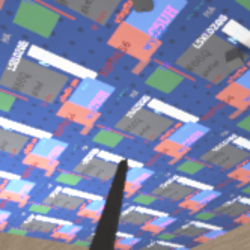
### Determine whether the spot at [176, 71] is positioned farther from the camera than the key at [142, 0]. Reply YES or NO.
YES.

### Please estimate how far the spot at [145, 57] lies from the block at [234, 59].
137 mm.

### If I'm looking through this camera, how far away is the block at [234, 59]?
428 mm.

